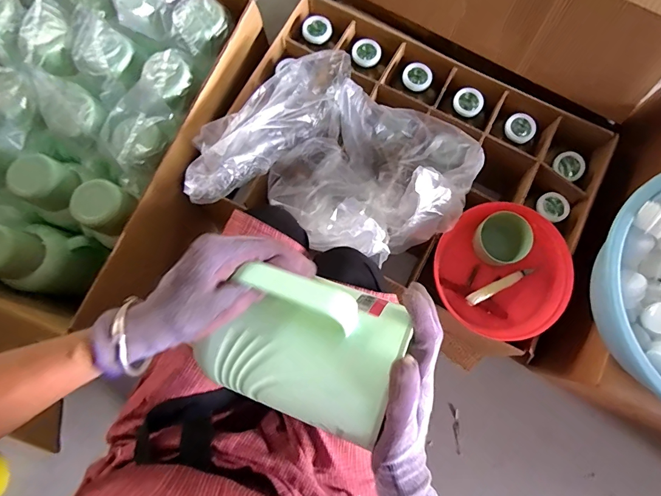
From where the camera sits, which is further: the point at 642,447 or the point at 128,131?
the point at 642,447

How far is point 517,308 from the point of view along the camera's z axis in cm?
66.0

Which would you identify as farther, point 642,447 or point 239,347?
point 642,447

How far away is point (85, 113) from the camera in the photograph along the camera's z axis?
705 mm

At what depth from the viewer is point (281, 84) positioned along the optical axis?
2.275 ft

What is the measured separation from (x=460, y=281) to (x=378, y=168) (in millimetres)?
269

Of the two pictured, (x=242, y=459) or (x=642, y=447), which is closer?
(x=242, y=459)

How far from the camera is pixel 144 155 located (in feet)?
2.275

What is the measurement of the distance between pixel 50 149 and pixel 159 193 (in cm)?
27.7

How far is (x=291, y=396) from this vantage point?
0.325 m

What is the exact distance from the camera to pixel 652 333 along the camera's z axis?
0.486 m

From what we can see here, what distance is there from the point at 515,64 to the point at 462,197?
34.9 centimetres

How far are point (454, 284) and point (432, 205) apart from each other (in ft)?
0.594

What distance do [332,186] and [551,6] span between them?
1.652 feet

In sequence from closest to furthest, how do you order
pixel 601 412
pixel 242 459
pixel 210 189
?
pixel 242 459 < pixel 210 189 < pixel 601 412

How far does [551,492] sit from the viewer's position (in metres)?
0.864

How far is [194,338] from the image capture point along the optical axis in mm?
320

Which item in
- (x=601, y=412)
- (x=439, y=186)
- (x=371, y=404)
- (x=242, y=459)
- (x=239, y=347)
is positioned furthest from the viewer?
(x=601, y=412)

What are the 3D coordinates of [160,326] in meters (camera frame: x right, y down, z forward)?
(-0.126, 0.059, 0.304)

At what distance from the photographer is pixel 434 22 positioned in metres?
0.763

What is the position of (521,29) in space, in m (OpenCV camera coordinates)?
(0.364, -0.414, 0.697)

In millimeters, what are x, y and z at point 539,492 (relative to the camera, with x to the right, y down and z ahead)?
(500, 583, 874)

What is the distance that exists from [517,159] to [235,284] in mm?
661
